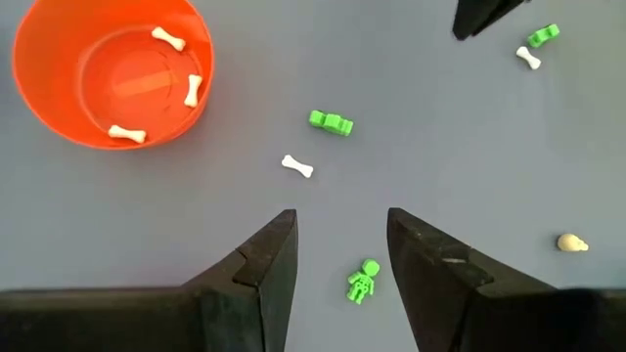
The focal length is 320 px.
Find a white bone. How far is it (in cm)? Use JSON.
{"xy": [290, 162], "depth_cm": 25.4}
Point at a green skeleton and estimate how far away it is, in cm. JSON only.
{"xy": [362, 279], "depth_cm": 24.6}
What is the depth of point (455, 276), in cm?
6.4
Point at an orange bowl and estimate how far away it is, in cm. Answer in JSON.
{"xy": [101, 74], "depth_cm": 23.7}
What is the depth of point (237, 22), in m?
0.261
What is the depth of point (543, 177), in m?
0.291
